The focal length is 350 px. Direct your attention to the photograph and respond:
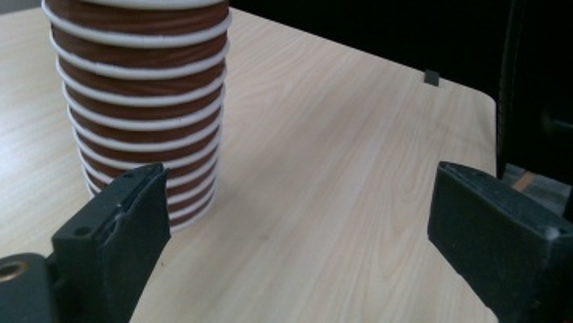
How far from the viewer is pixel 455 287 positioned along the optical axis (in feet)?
0.767

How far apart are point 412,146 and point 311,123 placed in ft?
0.342

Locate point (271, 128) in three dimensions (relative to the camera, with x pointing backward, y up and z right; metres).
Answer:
(-0.335, 0.032, -0.015)

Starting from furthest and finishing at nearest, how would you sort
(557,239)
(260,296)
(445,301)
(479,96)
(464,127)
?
(479,96), (464,127), (445,301), (260,296), (557,239)

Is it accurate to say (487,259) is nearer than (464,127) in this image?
Yes

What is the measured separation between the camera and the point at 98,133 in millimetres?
171

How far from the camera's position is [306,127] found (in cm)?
34.9

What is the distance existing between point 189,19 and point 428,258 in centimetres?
21.6

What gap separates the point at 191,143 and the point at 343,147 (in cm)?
18.1

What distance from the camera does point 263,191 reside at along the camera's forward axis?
269mm

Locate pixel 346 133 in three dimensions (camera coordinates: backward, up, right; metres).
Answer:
(-0.353, 0.028, 0.060)

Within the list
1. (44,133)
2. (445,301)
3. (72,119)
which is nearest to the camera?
(72,119)

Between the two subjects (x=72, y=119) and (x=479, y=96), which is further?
(x=479, y=96)

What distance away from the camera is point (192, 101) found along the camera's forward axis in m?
0.174

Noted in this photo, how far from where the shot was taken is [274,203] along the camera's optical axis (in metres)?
0.261

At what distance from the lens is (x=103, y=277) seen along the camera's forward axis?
0.211 ft

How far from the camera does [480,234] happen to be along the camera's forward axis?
0.262 ft

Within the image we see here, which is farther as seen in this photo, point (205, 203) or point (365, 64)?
point (365, 64)

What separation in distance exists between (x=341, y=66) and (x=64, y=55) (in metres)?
0.385

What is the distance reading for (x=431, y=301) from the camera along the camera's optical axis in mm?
223

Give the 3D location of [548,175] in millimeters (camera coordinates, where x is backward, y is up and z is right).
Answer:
(-1265, -48, 915)

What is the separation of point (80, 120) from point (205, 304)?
12.0cm

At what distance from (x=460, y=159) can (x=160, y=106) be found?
30.3 centimetres
